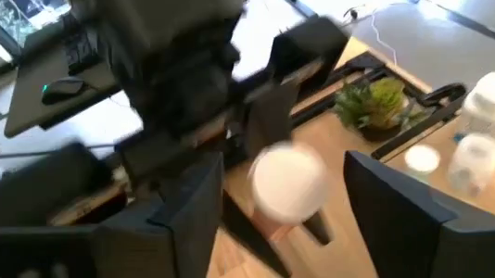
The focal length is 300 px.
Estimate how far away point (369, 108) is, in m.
0.465
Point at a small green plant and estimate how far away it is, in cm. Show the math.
Position in the image: (372, 107)
Edges: (334, 109), (408, 101)
Size in the image = √((408 − 334)² + (109 − 101)²) = 74 px
Real size ≈ 12.6 cm
Distance from the camera = focal length × real size / size in the image = 300 × 12.6 / 74 = 51.1 cm
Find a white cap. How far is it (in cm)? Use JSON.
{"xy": [302, 170], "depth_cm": 10.4}
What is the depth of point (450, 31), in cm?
191.6
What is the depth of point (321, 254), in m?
0.433
